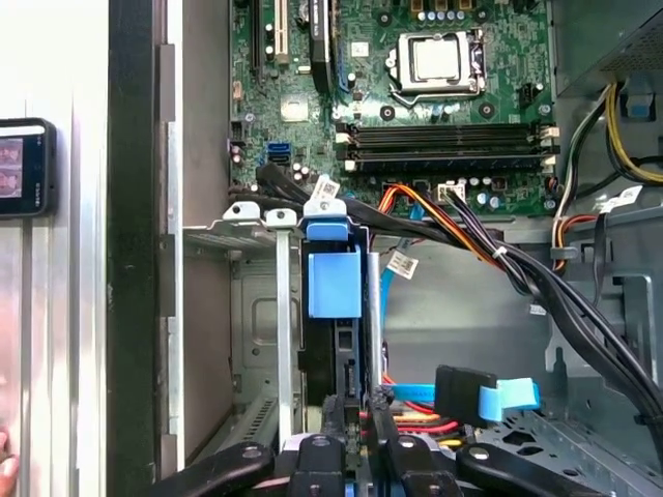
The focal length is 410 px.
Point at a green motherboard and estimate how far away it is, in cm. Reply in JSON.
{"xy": [280, 108], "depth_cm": 31.2}
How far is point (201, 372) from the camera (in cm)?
23.6
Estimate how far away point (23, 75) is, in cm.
33.8
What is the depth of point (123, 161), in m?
0.15
